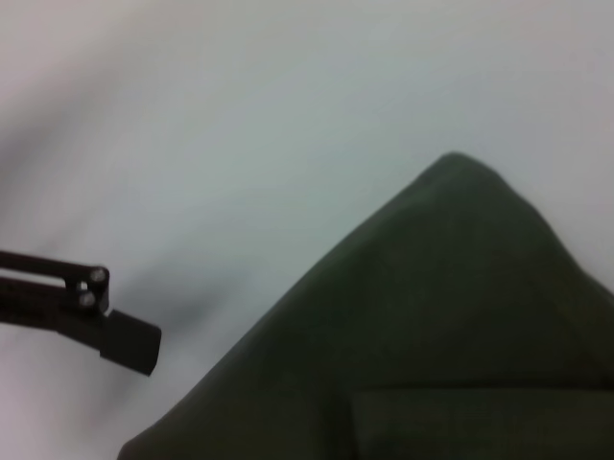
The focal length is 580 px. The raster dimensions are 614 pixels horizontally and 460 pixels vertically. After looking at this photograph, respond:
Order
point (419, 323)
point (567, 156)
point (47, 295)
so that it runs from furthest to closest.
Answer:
1. point (567, 156)
2. point (419, 323)
3. point (47, 295)

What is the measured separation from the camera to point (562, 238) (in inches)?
11.52

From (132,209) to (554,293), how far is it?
225 millimetres

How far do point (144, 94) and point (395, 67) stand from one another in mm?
155

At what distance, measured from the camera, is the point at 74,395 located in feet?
0.971

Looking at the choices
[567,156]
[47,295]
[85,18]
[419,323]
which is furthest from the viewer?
[85,18]

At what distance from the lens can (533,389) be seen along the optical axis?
0.757 feet

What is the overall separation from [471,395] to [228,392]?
9.8cm

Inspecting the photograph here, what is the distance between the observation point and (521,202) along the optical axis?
0.263m

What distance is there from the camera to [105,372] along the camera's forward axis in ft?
0.975

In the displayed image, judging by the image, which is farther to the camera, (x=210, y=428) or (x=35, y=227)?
(x=35, y=227)

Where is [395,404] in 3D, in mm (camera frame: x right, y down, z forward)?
(34, 70, 236)

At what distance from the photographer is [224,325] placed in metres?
0.296

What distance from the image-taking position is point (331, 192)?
1.041ft

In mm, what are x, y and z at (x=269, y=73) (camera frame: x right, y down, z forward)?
(-26, -97, 356)

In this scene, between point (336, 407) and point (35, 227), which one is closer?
point (336, 407)

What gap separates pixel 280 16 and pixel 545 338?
0.253 meters

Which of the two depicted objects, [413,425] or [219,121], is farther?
[219,121]

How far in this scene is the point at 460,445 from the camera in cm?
22.6

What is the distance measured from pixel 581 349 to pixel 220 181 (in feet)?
0.663

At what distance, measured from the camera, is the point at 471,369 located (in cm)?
23.8

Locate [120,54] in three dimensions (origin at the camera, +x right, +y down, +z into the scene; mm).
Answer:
(-124, -115, 378)

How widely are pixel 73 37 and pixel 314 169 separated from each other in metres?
0.195
